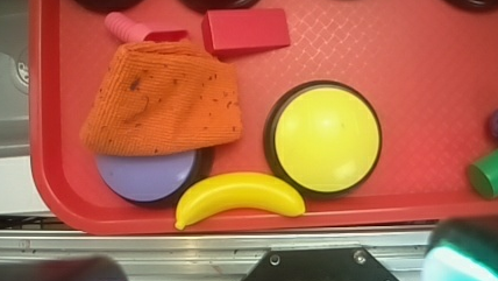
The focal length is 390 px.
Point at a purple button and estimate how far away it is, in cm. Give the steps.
Location: (146, 174)
Opposite edges: (103, 180), (192, 176)
Apparent span = √((192 - 103)² + (180 - 176)²) = 89 px
Physical span ≈ 6.4 cm
Distance = focal length × physical span / apparent span = 390 × 6.4 / 89 = 28.0 cm
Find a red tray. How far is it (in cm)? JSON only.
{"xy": [418, 55], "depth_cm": 30.6}
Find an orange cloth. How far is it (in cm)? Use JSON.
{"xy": [163, 103], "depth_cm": 24.1}
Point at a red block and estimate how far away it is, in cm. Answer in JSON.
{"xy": [246, 32], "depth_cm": 29.3}
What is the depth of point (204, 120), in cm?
26.7
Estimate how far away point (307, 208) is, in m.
0.292
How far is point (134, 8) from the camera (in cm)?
30.2
